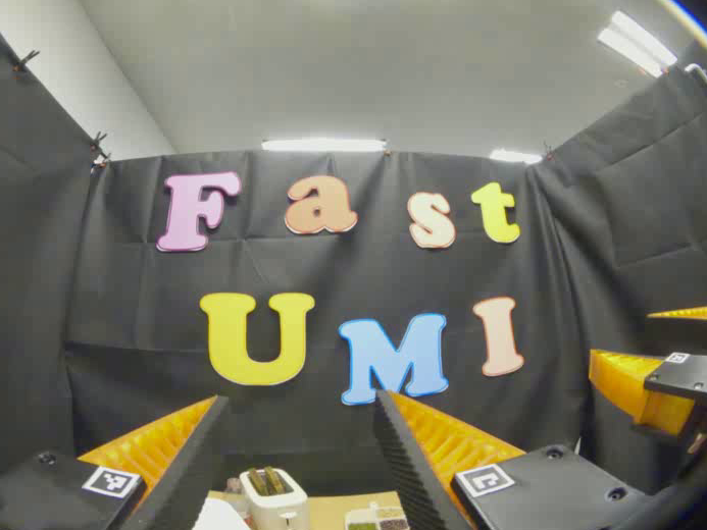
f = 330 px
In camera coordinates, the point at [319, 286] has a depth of 1.088m.
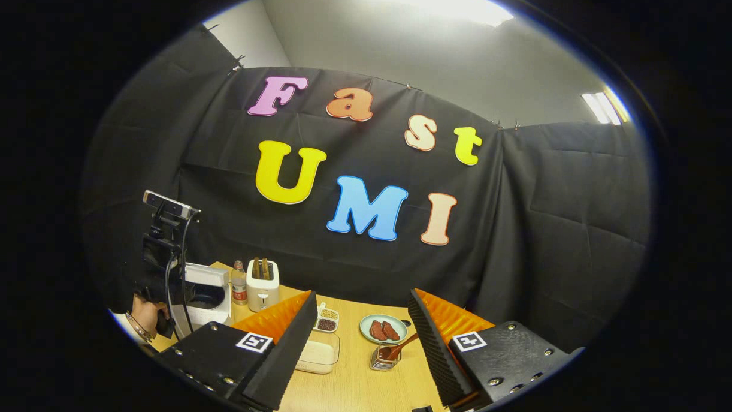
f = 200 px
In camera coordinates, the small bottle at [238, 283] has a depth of 0.520m.
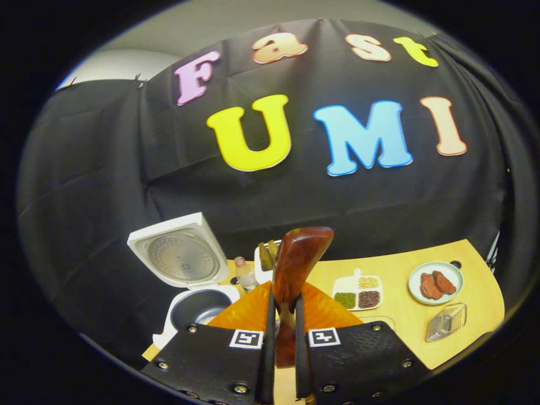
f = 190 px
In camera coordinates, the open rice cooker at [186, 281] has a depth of 0.430m.
